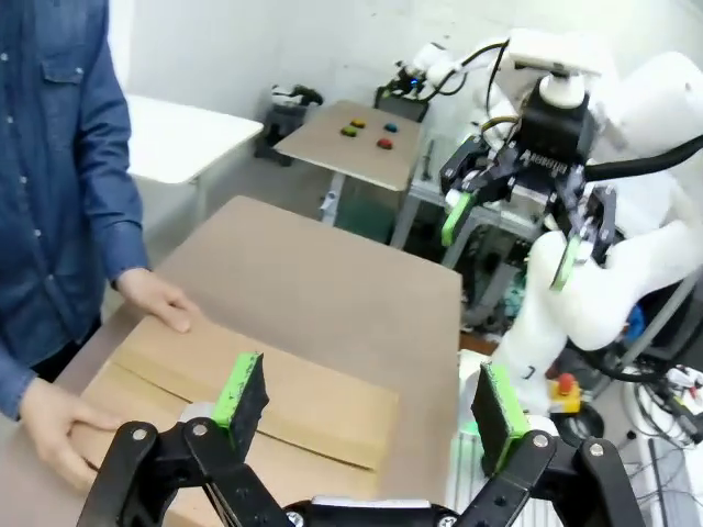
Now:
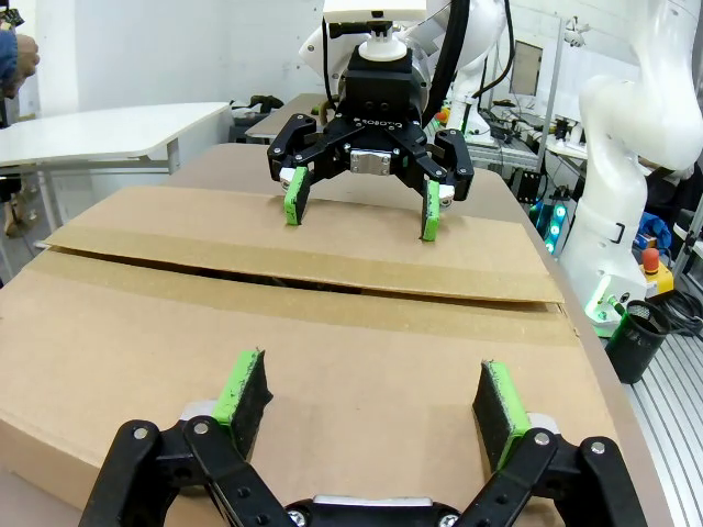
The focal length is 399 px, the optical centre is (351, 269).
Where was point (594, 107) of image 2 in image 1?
[542, 268]
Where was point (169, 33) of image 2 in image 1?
[225, 20]
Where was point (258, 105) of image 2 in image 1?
[299, 97]
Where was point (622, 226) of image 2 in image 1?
[533, 369]
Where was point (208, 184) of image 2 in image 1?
[222, 253]
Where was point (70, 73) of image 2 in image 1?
[123, 56]
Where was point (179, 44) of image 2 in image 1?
[233, 30]
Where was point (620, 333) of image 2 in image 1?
hidden
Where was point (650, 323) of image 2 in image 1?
hidden
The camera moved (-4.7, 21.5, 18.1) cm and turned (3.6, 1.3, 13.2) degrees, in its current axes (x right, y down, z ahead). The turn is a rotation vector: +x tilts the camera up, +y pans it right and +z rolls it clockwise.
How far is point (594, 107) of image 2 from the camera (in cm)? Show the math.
Same point in image 1: (542, 268)
Lens distortion: too large to triangulate
Depth ~ 50.3 cm
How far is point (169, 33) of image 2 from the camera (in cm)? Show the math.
Same point in image 1: (225, 20)
Lens distortion: too large to triangulate
Depth ~ 182.2 cm
